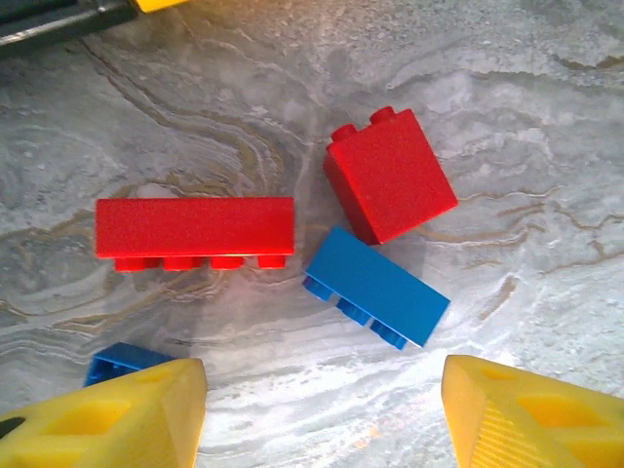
1. Suppose the red legos and the blue brick at (378, 286) trade spots. Would the red legos then be the one farther left in the image?
No.
2. Suppose another picture is butted against this photo's left edge. Is the red legos nearer that shared border than the opposite edge?
Yes.
3. Suppose the gripper picks items starting from the bottom of the frame and working up. Which of the square red brick at (390, 175) or the blue brick at (378, 286) does it pick first?
The blue brick.
